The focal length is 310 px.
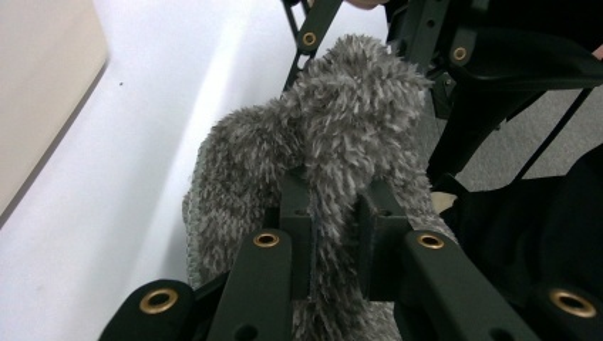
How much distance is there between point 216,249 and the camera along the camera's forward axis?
10.1 centimetres

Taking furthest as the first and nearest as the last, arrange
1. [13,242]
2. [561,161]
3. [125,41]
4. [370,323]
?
1. [561,161]
2. [125,41]
3. [13,242]
4. [370,323]

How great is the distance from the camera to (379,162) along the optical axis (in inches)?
3.58

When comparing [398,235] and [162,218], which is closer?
[398,235]

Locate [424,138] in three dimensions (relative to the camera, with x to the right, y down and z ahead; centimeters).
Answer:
(48.2, -12.6, 120.8)

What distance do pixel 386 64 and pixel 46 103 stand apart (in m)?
0.239

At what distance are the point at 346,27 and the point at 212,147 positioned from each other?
323mm

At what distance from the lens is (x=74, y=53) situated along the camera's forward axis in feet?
0.775

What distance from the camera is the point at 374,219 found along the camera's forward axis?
0.245 ft

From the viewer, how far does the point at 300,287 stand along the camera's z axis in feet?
0.257

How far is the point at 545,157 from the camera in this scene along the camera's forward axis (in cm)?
127.9

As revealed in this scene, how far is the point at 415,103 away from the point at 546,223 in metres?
0.311

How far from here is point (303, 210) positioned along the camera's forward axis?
0.078 m

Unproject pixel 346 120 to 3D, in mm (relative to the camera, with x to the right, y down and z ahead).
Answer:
(13, -15, 89)

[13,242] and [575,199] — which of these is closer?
[13,242]

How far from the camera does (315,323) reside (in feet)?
0.287

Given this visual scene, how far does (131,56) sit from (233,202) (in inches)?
10.59
